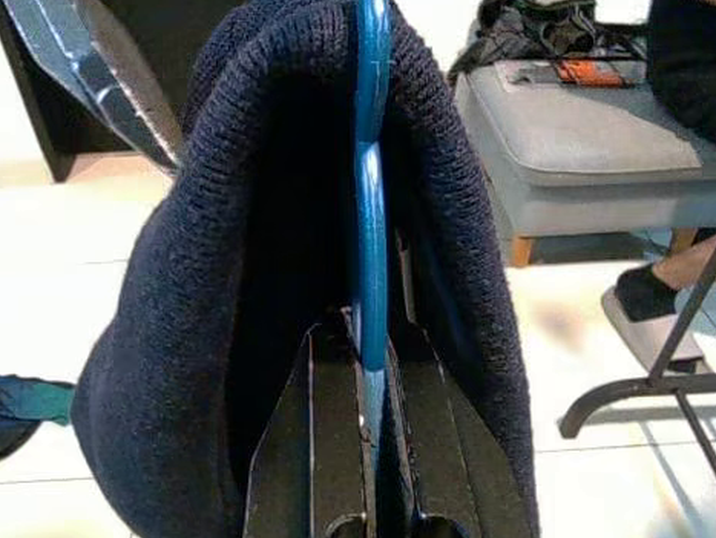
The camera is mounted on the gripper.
* **depth of the spot at (2, 425):** 0.958 meters.
* **the spot at (457, 275) z-depth:** 0.092 meters.
* **the spot at (517, 431) depth:** 0.103 meters.
* **sensor-to-spot at (232, 313) distance:** 0.093 meters.
* **the spot at (249, 77) z-depth:** 0.073 meters.
* **the spot at (218, 186) depth value:** 0.077 meters.
* **lens-to-spot at (384, 419) distance:** 0.080 meters.
